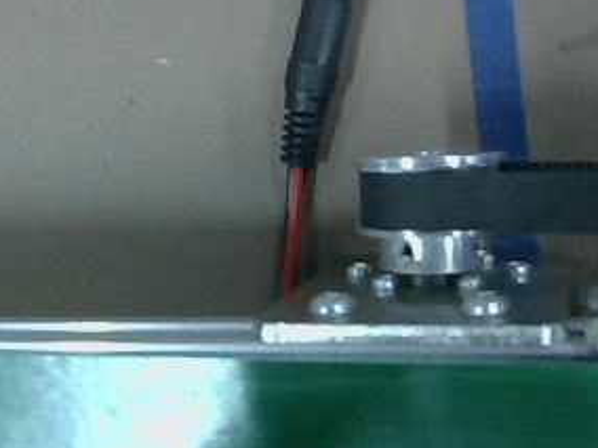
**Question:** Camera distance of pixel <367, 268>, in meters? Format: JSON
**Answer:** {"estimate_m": 0.194}

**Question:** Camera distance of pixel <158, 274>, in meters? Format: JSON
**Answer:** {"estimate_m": 0.232}

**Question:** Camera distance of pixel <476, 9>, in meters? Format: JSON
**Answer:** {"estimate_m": 0.207}

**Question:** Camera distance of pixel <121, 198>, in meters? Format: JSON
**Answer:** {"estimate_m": 0.232}

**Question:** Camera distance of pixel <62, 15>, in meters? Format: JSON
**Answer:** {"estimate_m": 0.230}

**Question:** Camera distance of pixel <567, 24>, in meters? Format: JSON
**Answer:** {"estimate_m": 0.203}

